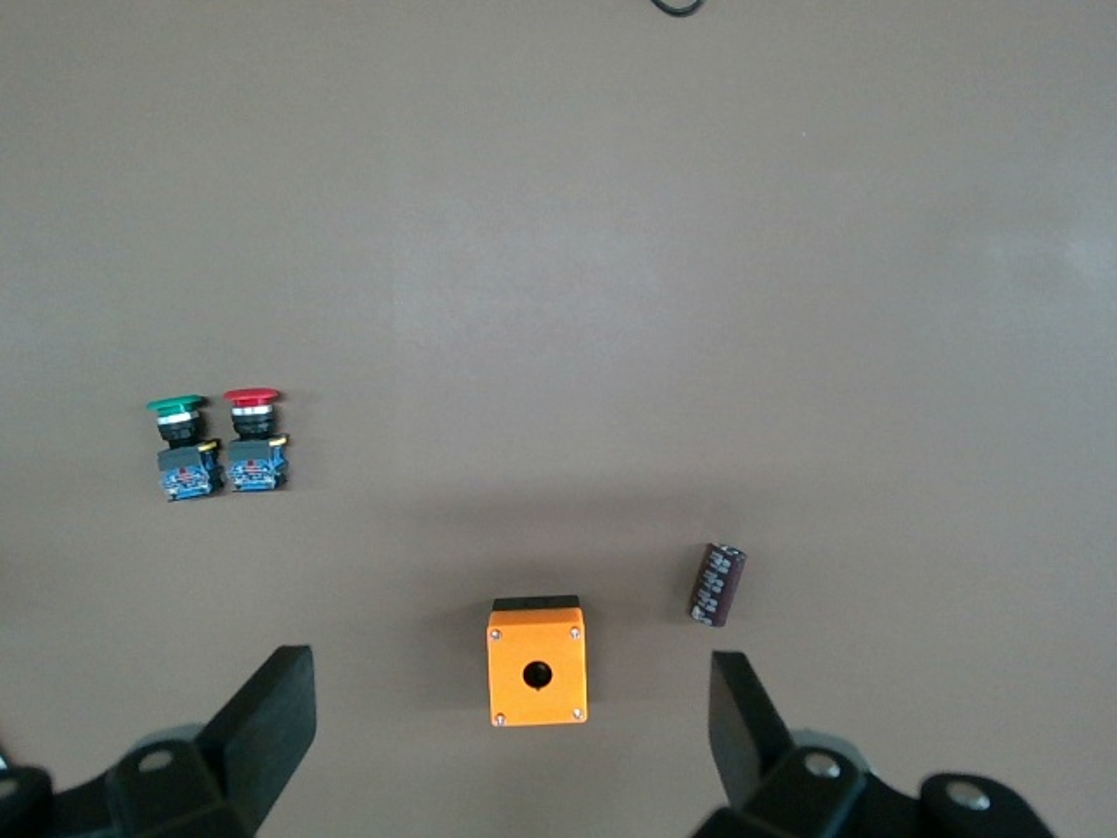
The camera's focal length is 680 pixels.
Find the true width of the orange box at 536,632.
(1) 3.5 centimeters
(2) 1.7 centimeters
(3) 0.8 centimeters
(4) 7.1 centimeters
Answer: (4) 7.1 centimeters
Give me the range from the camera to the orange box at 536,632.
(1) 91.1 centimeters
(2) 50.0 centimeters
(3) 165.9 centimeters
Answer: (2) 50.0 centimeters
